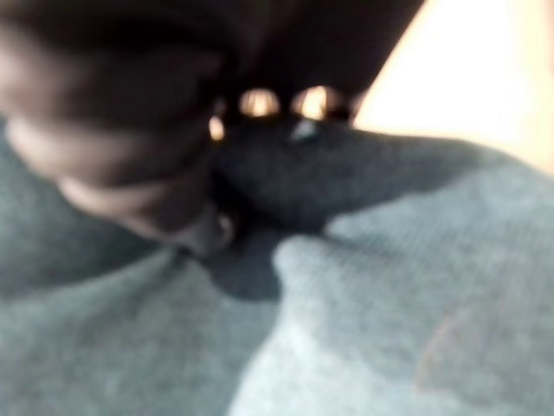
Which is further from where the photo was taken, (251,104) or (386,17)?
(251,104)

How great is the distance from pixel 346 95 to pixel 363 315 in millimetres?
71

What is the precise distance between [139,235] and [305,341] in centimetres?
6.2

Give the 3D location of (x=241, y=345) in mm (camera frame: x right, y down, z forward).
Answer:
(-7, 39, 87)

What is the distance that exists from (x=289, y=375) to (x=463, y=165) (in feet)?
0.276

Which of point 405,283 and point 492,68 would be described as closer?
point 405,283

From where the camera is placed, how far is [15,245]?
0.076 metres

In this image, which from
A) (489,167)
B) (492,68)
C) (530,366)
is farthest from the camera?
(492,68)

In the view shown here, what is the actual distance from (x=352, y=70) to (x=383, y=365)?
0.278 ft

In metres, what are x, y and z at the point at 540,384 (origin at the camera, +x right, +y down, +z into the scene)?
(0.064, 0.037, 0.061)

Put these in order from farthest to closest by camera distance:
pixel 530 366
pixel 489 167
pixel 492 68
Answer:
pixel 492 68
pixel 489 167
pixel 530 366

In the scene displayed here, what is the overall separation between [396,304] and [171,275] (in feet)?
0.232

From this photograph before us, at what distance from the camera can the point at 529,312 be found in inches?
2.72

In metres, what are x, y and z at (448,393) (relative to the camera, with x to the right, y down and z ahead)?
(0.045, 0.041, 0.066)

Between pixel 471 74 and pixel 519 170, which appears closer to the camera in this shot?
pixel 519 170

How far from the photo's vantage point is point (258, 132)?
0.332 feet

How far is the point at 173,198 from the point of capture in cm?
6.7

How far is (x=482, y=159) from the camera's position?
3.47 inches

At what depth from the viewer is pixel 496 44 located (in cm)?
19.6

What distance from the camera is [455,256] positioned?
7.9 cm

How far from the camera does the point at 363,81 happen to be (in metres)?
0.089

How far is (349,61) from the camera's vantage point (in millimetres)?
82

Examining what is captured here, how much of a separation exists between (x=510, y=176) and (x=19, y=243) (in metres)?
0.147
